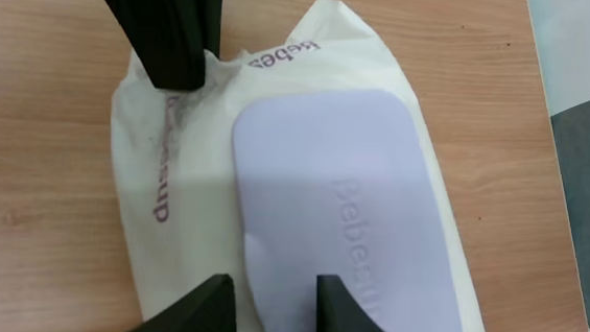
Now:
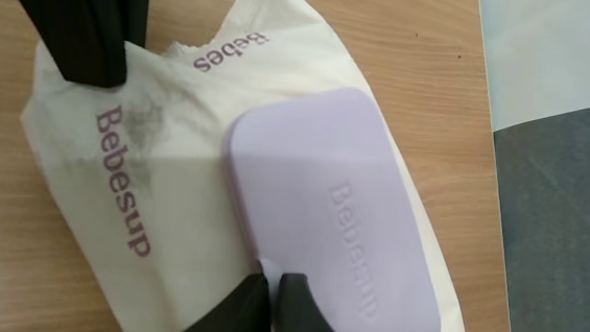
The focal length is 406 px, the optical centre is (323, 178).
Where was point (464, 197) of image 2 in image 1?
[524, 183]
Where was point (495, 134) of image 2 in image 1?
[553, 118]
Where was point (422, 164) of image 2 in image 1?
[477, 152]
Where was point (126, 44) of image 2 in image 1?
[205, 51]
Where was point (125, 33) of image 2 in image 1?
[205, 42]
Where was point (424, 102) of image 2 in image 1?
[475, 92]
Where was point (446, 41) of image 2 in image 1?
[493, 30]
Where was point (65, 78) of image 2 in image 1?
[155, 87]
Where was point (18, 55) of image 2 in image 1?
[112, 77]
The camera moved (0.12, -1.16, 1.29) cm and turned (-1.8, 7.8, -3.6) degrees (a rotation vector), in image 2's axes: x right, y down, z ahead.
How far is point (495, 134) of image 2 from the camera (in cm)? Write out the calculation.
Same point in image 1: (553, 118)
Lens distortion: small
Without the rotation = (553, 118) rotated by (1.8, -7.8, 3.6) degrees = (489, 121)
Disparity in y = 121 - 134 = -13 px
Pixels from centre = 121 - 178 = -57 px
Depth = (focal length · move down - pixels from centre · move ahead) / disparity = (406 · (-1.16) - (-57) · 1.29) / (-13) = (-470.96 - (-73.53)) / (-13) = -397.43 / (-13) = 30.6 cm
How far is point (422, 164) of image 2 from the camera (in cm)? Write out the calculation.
Same point in image 1: (477, 152)
Lens distortion: small
Without the rotation = (477, 152) rotated by (1.8, -7.8, 3.6) degrees = (418, 148)
Disparity in y = 148 - 164 = -16 px
Pixels from centre = 148 - 178 = -30 px
Depth = (focal length · move down - pixels from centre · move ahead) / disparity = (406 · (-1.16) - (-30) · 1.29) / (-16) = (-470.96 - (-38.7)) / (-16) = -432.26 / (-16) = 27.0 cm
